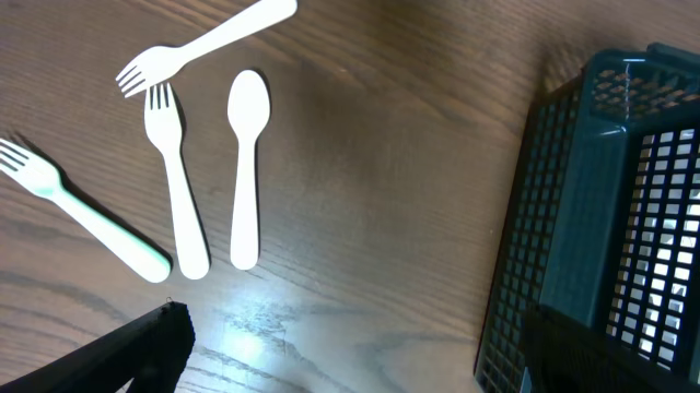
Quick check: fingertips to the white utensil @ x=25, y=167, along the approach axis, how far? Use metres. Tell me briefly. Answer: 0.186 m.
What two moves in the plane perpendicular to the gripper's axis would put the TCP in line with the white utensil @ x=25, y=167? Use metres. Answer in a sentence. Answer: The alignment correction needed for the white utensil @ x=25, y=167 in the tool frame is 0.255 m left and 0.028 m down.
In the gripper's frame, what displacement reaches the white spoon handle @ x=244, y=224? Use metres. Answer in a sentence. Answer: In the end effector's own frame, reaching the white spoon handle @ x=244, y=224 takes a move of 0.090 m left, 0.079 m down and 0.186 m forward.
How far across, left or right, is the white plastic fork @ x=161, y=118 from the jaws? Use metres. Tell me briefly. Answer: About 0.154 m left.
